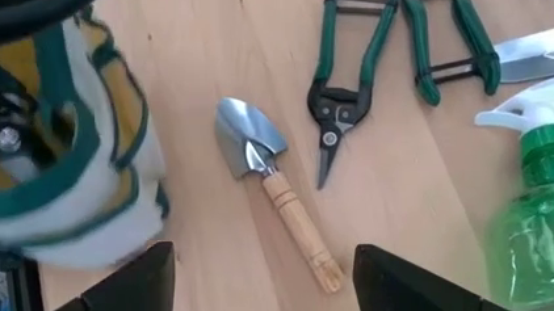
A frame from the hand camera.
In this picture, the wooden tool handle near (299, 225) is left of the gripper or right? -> Right
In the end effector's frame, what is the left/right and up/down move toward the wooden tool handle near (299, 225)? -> Right 3.9 centimetres and down 7.3 centimetres
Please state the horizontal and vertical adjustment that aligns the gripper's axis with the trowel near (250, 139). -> Right 0.6 centimetres and down 2.4 centimetres
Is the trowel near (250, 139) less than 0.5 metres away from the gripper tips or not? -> Yes
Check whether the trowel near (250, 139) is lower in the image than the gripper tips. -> No
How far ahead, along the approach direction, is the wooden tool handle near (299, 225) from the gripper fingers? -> 17.7 centimetres
